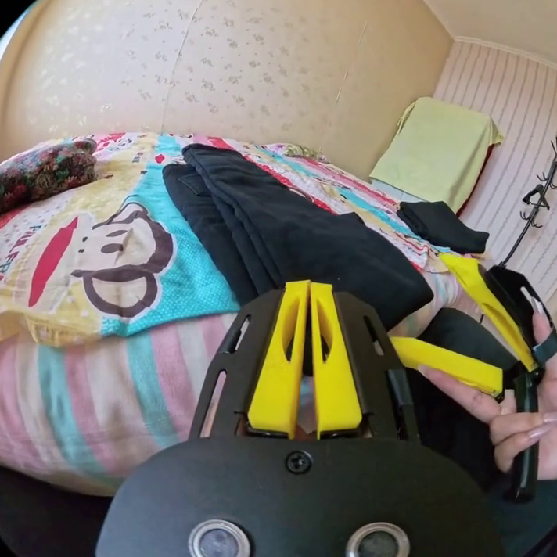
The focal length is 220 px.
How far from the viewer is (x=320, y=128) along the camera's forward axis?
170.8 cm

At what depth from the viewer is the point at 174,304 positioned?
0.168m

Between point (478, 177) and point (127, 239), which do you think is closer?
point (127, 239)

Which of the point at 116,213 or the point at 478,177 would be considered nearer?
the point at 116,213

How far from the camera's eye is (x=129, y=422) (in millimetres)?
113

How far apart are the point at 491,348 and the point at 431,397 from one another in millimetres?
124

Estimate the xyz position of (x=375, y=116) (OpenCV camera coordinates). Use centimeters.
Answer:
(95.2, -171.4, 180.0)

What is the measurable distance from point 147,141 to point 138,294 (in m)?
1.172

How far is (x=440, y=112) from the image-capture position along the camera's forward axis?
1.544m

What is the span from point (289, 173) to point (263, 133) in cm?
108.6

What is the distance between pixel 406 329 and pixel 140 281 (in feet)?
1.110

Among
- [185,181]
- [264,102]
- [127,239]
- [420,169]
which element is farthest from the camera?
[420,169]

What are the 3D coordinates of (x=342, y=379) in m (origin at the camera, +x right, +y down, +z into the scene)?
(0.021, 0.035, 0.068)

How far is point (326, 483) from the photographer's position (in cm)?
3.7

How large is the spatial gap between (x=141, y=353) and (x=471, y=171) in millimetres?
2648

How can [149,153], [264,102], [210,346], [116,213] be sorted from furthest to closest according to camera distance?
[264,102]
[149,153]
[116,213]
[210,346]

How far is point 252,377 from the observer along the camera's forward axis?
0.237 ft

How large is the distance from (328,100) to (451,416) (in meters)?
2.234

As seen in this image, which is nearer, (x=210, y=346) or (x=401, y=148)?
(x=210, y=346)

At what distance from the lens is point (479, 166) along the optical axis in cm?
143.5

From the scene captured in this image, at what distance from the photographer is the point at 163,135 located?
1175 millimetres

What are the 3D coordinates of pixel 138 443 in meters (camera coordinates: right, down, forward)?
(-0.105, 0.113, 0.113)

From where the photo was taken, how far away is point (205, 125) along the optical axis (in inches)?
53.54
